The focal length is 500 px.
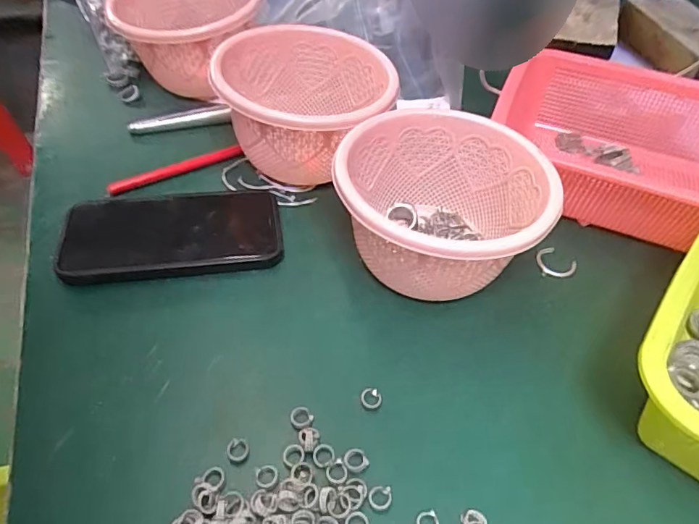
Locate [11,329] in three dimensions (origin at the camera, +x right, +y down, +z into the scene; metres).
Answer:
(-0.735, 0.147, 1.086)

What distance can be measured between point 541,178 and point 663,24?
439 millimetres

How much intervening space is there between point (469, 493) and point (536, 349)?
0.379 feet

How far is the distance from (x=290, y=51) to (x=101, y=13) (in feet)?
0.80

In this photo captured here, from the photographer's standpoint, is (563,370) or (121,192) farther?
(121,192)

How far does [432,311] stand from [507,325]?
5.4 cm

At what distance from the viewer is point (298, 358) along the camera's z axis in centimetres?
32.6

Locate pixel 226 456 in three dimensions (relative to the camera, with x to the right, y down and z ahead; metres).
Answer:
(-0.069, 0.109, 0.280)

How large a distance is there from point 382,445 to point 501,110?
31.4 centimetres

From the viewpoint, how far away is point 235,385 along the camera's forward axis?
1.020ft

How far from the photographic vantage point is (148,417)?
0.964 ft

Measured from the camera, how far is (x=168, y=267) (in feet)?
1.17

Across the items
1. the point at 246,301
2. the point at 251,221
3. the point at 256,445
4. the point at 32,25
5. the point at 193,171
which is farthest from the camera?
the point at 32,25

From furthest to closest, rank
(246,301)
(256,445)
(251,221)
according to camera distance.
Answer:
(251,221), (246,301), (256,445)

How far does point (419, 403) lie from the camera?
0.31 meters

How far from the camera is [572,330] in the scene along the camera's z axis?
0.36m

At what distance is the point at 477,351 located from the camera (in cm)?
34.0

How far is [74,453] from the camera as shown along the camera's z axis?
0.28 m

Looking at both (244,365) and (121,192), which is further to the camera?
(121,192)

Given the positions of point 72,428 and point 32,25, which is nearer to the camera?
point 72,428

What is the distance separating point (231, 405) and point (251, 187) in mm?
202

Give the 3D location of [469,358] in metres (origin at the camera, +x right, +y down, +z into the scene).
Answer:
(0.081, 0.065, 0.337)

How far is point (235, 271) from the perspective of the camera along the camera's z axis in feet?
1.22
